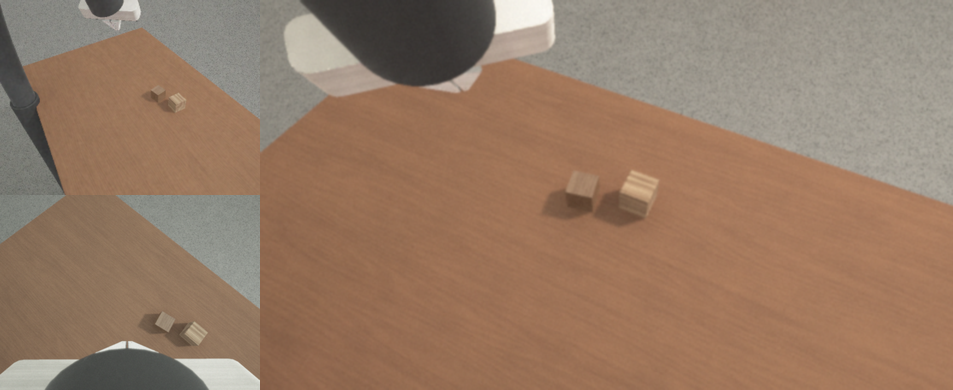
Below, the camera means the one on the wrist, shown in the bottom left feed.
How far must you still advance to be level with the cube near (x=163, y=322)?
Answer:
22 centimetres
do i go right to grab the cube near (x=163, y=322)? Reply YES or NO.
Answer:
YES
